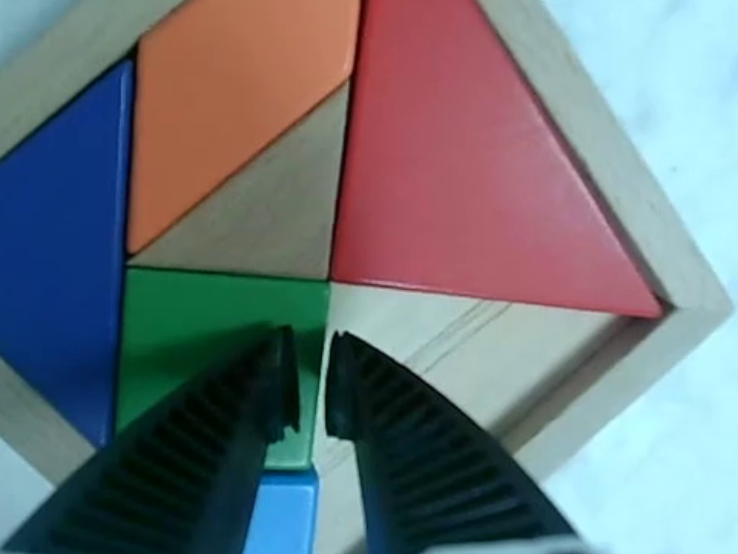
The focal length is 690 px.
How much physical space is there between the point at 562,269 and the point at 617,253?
0.039ft

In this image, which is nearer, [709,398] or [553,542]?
[553,542]

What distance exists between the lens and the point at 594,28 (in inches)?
5.44

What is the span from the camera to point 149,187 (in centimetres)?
11.4

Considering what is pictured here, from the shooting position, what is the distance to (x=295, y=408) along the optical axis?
12.4 centimetres

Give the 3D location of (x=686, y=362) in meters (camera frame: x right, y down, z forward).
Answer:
(0.070, 0.019, 0.156)

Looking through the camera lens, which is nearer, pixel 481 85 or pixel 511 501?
pixel 511 501

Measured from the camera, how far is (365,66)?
0.390 feet

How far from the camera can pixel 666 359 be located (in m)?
0.145

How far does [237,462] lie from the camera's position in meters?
0.099

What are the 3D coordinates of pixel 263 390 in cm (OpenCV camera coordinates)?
(-1.7, 1.8, 10.9)

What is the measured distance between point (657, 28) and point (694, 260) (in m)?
0.047

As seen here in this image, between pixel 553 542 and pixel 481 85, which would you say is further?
pixel 481 85

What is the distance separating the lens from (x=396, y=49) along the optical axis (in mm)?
120

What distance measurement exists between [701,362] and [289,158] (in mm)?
103

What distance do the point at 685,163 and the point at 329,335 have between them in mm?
83

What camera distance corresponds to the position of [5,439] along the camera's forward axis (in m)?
0.116
